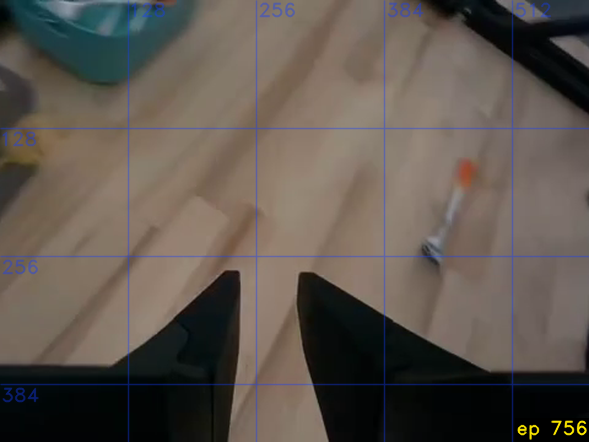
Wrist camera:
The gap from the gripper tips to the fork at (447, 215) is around 17.0 inches.
